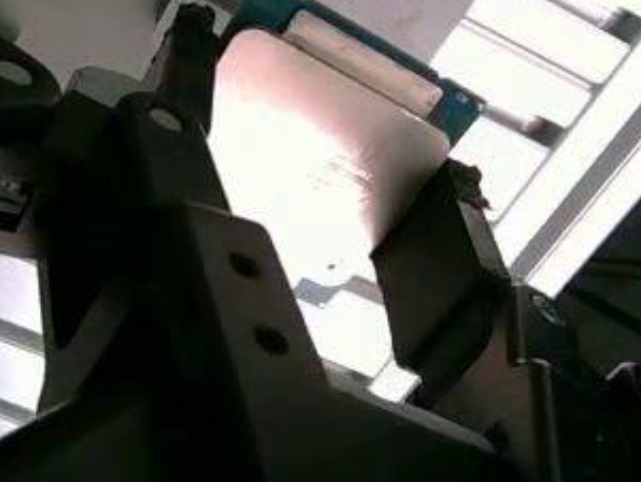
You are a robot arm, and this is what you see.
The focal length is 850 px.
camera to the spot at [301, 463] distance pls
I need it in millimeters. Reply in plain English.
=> The spot at [301, 463] is at a depth of 68 mm.
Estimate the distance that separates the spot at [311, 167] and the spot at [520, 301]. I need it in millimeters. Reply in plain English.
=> The spot at [311, 167] and the spot at [520, 301] sit about 43 mm from each other.
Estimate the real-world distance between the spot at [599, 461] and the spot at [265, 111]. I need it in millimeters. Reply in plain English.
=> The 3D distance between the spot at [599, 461] and the spot at [265, 111] comes to 74 mm.
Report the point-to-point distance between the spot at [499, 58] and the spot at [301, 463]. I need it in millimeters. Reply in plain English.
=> The spot at [499, 58] and the spot at [301, 463] are 209 mm apart.
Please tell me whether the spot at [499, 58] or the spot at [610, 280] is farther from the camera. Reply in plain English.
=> Of the pair the spot at [499, 58] and the spot at [610, 280], the one farther out is the spot at [610, 280].
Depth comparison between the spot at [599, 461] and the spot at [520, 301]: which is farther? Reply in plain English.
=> Between the spot at [599, 461] and the spot at [520, 301], the more distant from the lens is the spot at [520, 301].
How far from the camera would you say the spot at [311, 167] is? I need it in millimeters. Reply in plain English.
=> The depth of the spot at [311, 167] is 144 mm.
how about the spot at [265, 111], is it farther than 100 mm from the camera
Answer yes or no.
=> yes
